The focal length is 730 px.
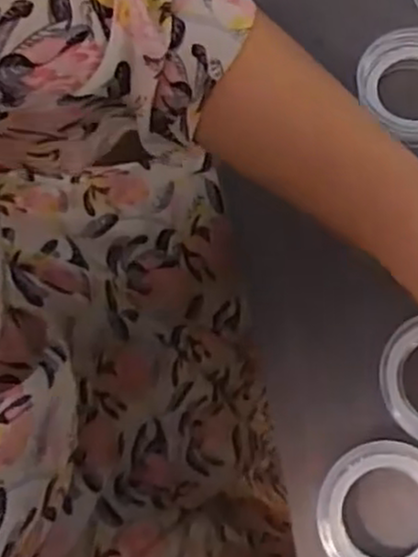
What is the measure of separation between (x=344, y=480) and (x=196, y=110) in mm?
200

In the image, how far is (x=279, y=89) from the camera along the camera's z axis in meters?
0.330

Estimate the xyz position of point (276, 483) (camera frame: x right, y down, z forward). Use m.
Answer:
(0.083, 0.238, 0.884)

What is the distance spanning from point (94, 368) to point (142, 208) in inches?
4.96

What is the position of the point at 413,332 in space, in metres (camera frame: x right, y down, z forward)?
(0.112, 0.029, 0.394)

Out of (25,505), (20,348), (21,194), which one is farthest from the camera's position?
(21,194)

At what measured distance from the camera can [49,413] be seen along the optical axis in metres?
0.418

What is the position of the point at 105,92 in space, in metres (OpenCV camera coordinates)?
(-0.049, -0.089, 0.349)

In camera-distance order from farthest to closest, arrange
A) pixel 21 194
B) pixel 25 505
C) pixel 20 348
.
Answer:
pixel 21 194, pixel 20 348, pixel 25 505

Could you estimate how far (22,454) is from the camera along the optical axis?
0.398 m

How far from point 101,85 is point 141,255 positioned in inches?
9.10

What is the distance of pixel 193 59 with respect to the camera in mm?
328

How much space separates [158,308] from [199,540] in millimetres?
167

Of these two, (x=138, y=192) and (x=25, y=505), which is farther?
(x=138, y=192)

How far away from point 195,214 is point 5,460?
0.827 feet

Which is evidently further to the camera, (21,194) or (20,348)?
(21,194)

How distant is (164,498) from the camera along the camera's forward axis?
0.565 meters

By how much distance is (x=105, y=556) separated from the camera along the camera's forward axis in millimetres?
502

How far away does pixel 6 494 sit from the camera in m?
0.376

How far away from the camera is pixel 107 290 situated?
1.811ft

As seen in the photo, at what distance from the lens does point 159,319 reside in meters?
0.568

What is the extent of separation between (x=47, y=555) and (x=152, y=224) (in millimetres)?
235
